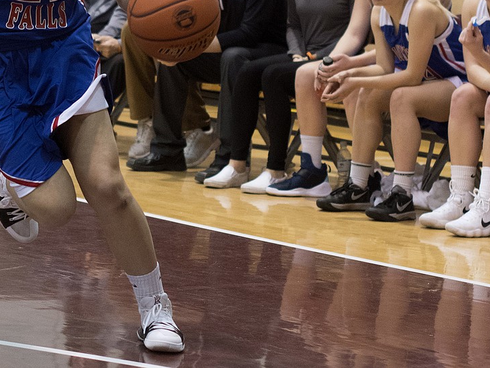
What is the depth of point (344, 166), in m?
12.88
